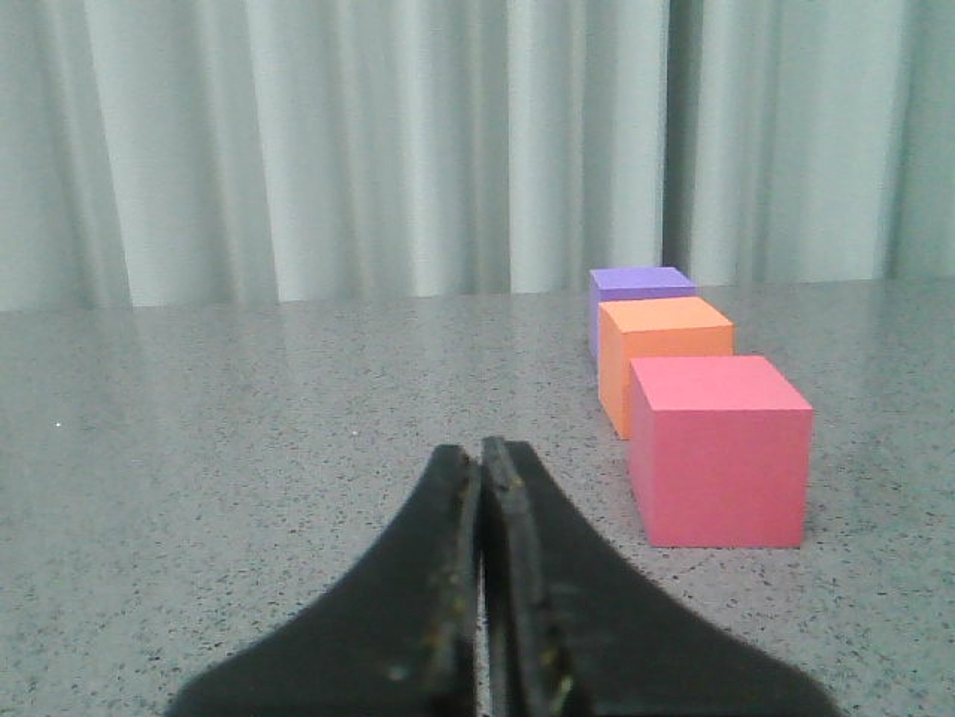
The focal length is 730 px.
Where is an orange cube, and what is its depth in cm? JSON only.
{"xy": [648, 327], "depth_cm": 38.2}
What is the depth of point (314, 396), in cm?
47.5
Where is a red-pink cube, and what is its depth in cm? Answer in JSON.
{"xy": [721, 436], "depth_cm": 28.3}
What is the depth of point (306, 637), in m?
0.065
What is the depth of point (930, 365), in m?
0.482
